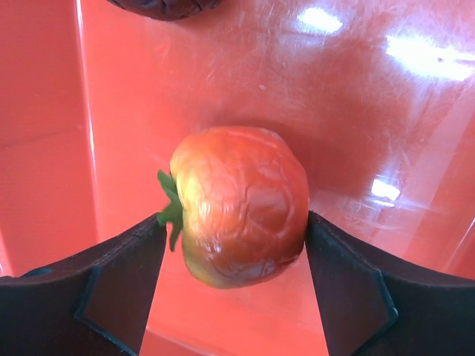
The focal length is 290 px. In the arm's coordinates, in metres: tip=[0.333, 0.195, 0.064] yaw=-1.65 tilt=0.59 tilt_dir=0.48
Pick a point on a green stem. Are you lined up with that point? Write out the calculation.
Green stem: pixel (172, 214)
Where the gripper would land: (235, 218)
Error right in the picture ≈ -0.023 m
Error up in the picture ≈ 0.009 m
Picture right, in the arm's axes = (cos(yaw), sin(yaw)) = (cos(-1.65), sin(-1.65)) = (-0.079, -0.997)
Picture up, in the arm's axes = (-sin(yaw), cos(yaw)) = (0.997, -0.079)
Move = error right * picture right + error up * picture up = -0.023 * (-0.079, -0.997) + 0.009 * (0.997, -0.079) = (0.011, 0.022) m
Target = tip + move = (0.333, 0.195) + (0.011, 0.022) = (0.344, 0.217) m
Distance to move = sqrt(0.011^2 + 0.022^2) = 0.025 m
Lined up (within 0.02 m)? 0.025 >= 0.02, so no
